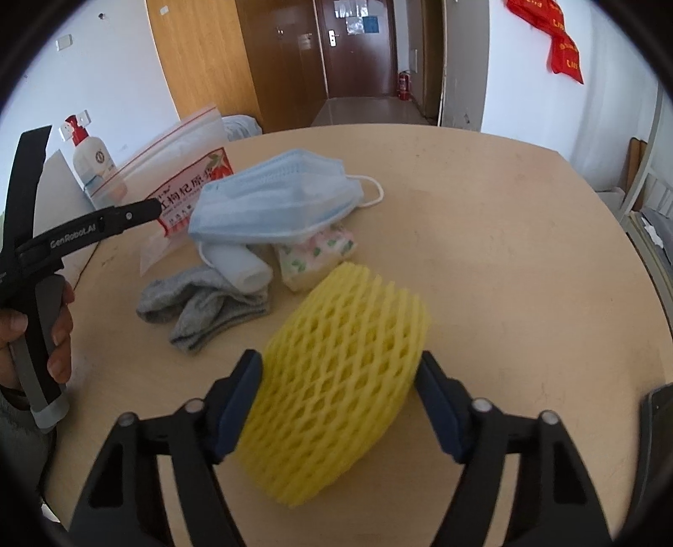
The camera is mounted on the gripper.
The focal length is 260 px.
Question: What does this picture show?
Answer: A gripper holds a yellow foam net over a table with a face mask, a grey cloth item, a plastic bag and other small items, while a hand holds another gripper on the left.

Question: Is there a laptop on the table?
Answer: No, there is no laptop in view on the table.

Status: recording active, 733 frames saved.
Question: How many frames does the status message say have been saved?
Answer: 733 frames

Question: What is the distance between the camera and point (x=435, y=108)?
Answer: about 2.121 m

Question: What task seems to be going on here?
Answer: Someone seems to be using hand-held grippers to pick up and sort items on a table.

